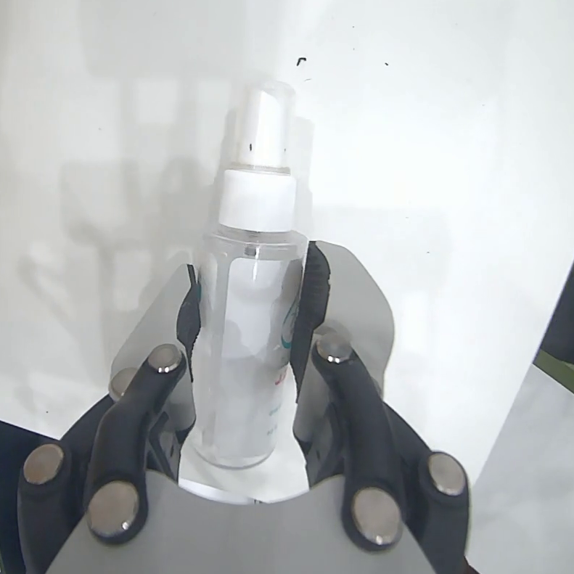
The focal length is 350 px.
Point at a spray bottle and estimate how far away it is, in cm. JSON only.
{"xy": [252, 258], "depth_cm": 10.4}
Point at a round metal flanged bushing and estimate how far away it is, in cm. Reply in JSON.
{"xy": [42, 466], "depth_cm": 6.8}
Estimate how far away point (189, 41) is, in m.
0.140
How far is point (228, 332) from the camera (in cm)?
11.2
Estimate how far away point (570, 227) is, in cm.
13.3
